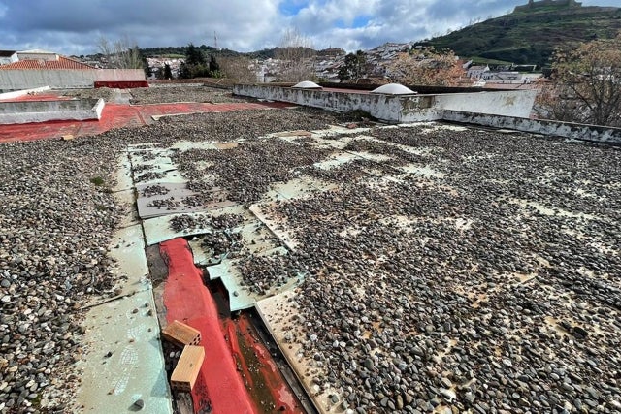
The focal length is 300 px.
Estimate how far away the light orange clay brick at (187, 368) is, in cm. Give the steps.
Edge pixels: (195, 345), (178, 390)
True span ≈ 37.9 cm
Span in the image = √((195 - 178)² + (390 - 345)²) = 48 px
Distance = focal length × true span / span in the image = 300 × 37.9 / 48 = 236.9 cm
